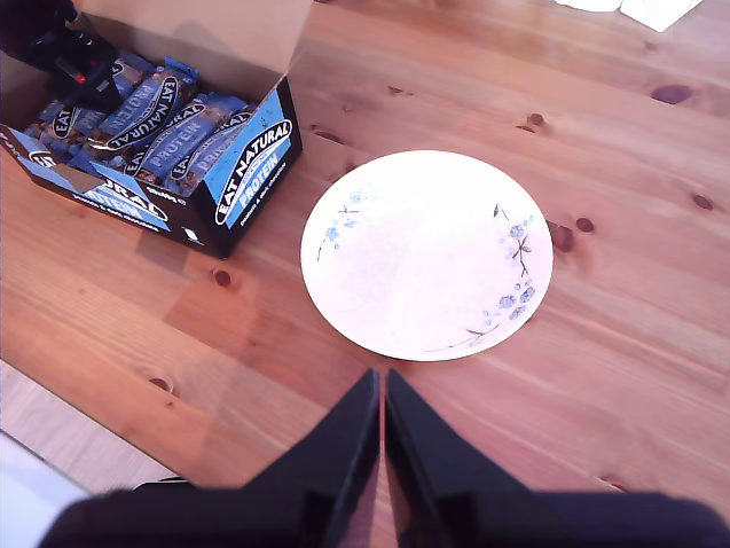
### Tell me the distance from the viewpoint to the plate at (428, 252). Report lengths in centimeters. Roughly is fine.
approx. 43 centimeters

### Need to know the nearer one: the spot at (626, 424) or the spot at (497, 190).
the spot at (626, 424)

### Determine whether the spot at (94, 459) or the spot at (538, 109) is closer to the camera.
the spot at (538, 109)

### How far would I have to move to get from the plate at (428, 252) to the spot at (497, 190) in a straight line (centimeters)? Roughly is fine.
approx. 8 centimeters

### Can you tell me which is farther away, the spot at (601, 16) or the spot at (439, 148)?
the spot at (601, 16)

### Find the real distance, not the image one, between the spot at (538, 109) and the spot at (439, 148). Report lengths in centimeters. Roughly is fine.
approx. 11 centimeters

